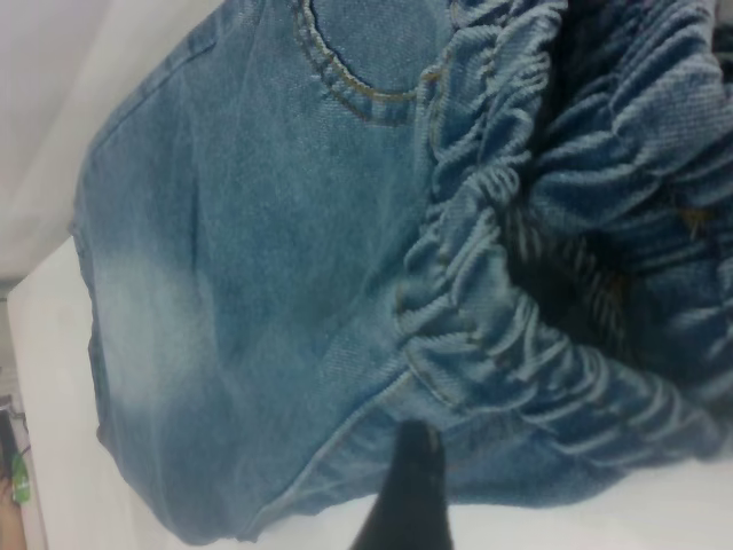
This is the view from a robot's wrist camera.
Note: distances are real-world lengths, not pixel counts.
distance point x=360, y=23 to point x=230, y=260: 14 cm.
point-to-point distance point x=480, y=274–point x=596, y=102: 4 cm.
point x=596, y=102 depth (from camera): 14 cm.
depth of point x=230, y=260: 34 cm.
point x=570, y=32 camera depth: 15 cm.
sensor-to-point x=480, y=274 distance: 14 cm.
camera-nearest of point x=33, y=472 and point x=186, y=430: Point x=186, y=430.
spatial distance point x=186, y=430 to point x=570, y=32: 32 cm.
